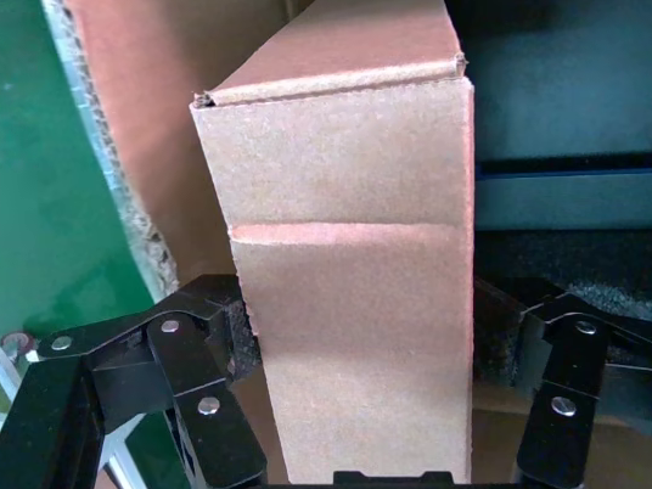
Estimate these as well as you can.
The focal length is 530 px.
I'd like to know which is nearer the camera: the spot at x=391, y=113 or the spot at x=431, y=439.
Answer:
Closer: the spot at x=391, y=113
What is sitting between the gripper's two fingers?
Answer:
A brown cardboard box
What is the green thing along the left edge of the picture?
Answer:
A flat, smooth green surface
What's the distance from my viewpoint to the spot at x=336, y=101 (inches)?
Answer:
Looks like 4.2 in.
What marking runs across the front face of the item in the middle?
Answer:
A horizontal crease runs across its upper part.
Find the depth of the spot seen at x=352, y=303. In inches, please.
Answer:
Close to 5.1 in.
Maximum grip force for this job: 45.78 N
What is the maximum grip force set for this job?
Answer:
45.78 N
